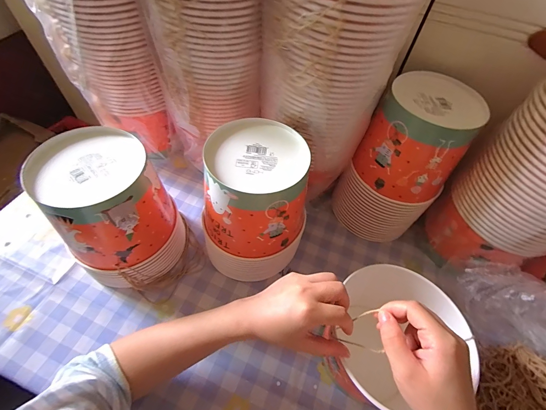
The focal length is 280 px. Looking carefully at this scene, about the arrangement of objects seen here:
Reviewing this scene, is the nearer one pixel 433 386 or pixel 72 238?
pixel 433 386

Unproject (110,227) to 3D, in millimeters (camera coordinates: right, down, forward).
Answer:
(-194, 26, 334)

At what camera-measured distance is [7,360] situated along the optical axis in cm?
38.1

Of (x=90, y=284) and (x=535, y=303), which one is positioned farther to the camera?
(x=90, y=284)

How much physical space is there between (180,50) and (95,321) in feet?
1.328

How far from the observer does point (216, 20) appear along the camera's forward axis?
1.077 ft

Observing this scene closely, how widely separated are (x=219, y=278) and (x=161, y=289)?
93mm

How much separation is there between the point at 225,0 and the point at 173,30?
0.244 feet

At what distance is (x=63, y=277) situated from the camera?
0.451m

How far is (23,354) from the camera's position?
0.387 m

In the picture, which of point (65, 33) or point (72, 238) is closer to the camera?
point (72, 238)

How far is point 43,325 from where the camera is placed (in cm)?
41.4

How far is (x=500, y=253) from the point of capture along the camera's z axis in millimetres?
437

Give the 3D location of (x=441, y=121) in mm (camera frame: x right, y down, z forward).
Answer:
(220, -110, 367)

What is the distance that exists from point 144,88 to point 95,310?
1.175ft

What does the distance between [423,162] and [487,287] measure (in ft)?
0.717

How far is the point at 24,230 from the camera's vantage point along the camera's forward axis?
48.5cm

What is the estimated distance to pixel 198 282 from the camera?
0.470 m

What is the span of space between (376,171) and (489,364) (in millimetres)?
335

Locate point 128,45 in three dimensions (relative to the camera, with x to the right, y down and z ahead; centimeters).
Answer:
(-20.8, -22.9, 40.2)

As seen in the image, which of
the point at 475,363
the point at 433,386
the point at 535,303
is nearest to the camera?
the point at 433,386

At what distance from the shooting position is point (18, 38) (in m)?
0.840

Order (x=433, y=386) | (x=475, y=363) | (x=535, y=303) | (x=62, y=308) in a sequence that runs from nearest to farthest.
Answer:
(x=433, y=386), (x=475, y=363), (x=535, y=303), (x=62, y=308)
